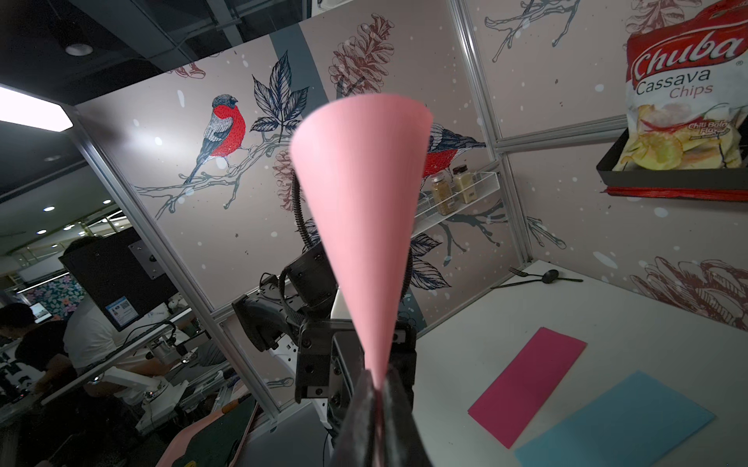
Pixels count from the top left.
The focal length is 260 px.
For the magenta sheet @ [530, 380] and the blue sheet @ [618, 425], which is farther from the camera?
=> Looks like the magenta sheet.
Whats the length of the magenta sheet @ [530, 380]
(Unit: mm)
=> 295 millimetres, roughly.
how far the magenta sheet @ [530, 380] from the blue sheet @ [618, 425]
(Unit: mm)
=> Approximately 152 millimetres.
